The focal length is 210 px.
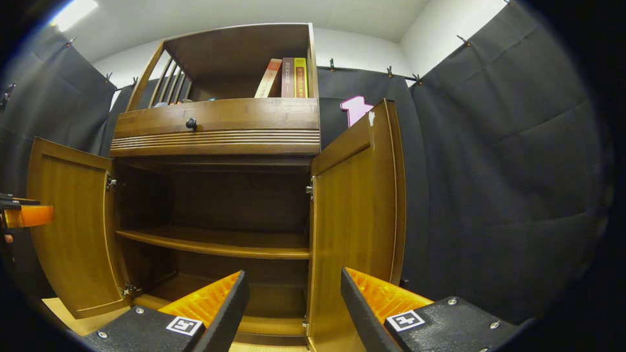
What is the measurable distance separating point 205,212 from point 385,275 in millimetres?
805

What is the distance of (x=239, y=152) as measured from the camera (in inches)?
16.18

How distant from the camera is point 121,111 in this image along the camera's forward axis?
81.8 centimetres

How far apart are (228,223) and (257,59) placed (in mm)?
840

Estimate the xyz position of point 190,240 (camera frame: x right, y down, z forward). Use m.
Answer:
(-0.321, 0.200, 0.461)

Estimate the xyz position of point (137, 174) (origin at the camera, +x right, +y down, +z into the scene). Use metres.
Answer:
(-0.577, -0.006, 0.512)

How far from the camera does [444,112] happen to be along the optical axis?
3.221 feet

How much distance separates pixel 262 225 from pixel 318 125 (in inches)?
21.40

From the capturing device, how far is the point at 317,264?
1.201 feet

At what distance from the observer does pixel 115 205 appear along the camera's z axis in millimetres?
382

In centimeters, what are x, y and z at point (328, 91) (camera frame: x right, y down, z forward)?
(10.3, -55.4, 112.2)

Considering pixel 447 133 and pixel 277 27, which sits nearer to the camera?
pixel 277 27

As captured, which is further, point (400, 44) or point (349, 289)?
point (400, 44)

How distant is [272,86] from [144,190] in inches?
24.33

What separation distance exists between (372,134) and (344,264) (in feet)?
0.60

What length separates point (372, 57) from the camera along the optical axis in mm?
1841

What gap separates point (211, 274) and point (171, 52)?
1157 millimetres

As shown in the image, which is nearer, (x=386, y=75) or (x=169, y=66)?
(x=169, y=66)

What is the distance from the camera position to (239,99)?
1.424 feet

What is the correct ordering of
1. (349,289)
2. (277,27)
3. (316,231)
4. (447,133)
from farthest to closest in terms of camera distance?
(447,133)
(277,27)
(316,231)
(349,289)

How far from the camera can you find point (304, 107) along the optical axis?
45.6 centimetres

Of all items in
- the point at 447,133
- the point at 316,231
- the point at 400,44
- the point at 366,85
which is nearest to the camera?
the point at 316,231

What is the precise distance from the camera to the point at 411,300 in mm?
85
